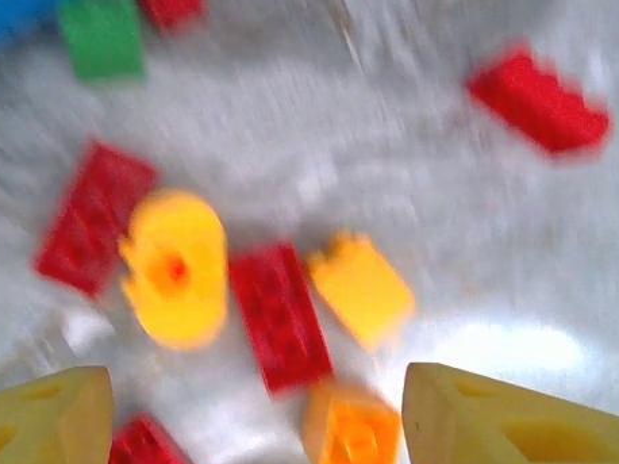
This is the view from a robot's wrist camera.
- Which side of the stray green brick at (99, 22) would I tap, left or right as seen in the image, to move it farther from the red oblong plastic brick at (266, 279)?
- right
- If horizontal pixel positions are counted from the image's right edge, is the stray green brick at (99, 22)'s value smaller or larger than the gripper's?
- larger
